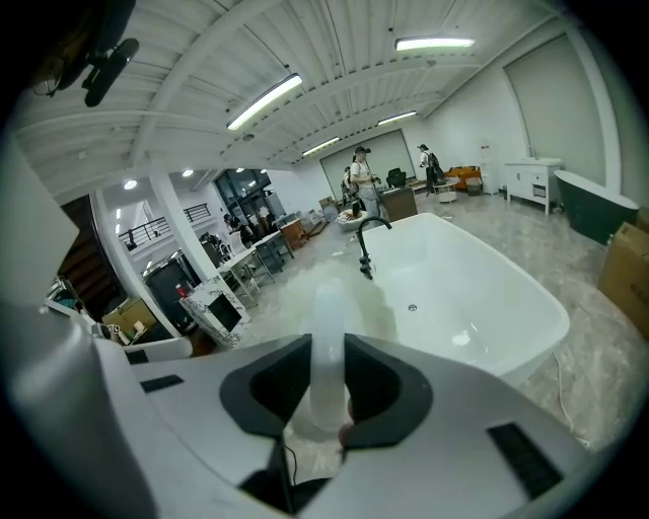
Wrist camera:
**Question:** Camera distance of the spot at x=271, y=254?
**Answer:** 10.2 ft.

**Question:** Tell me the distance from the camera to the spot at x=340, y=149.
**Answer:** 16.4 ft.

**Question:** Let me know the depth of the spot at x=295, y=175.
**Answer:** 18.8 ft.

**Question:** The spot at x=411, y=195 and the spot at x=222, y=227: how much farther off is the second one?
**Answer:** 18.5 ft.

